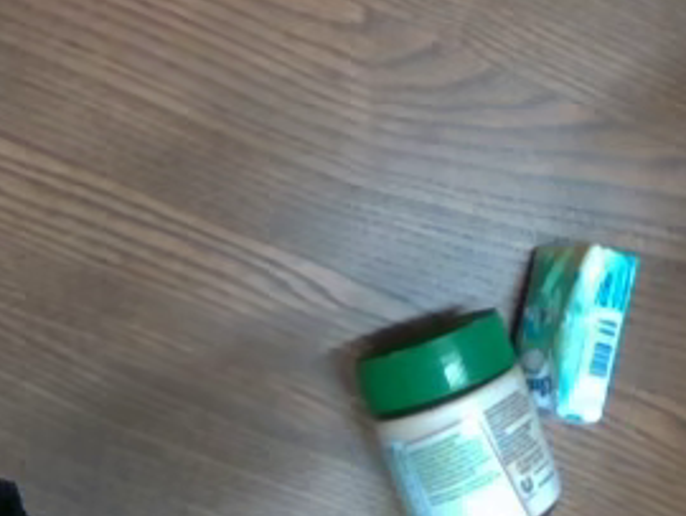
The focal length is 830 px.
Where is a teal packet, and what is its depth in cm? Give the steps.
Position in the image: (580, 275)
Endpoints: (550, 411), (589, 245)
Apparent size = sqrt((589 - 550)^2 + (411 - 245)^2) = 171 px
Actual size: about 7.2 cm
Depth = focal length * actual size / apparent size = 830 * 7.2 / 171 = 34.9 cm
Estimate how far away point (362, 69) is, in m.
0.394
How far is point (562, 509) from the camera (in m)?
0.395
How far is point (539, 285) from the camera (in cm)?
38.2
